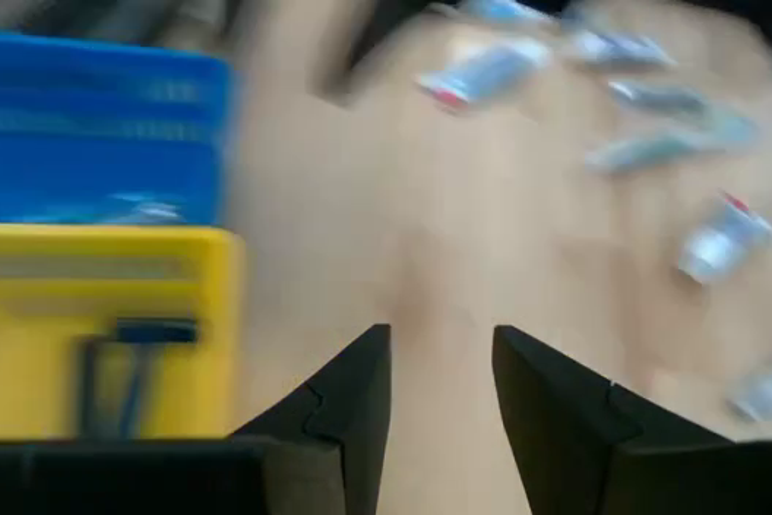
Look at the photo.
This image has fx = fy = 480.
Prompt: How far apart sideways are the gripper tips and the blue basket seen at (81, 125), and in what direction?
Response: left 185 mm

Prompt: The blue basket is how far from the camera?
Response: around 254 mm

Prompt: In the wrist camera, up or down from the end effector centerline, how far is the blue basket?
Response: up 41 mm

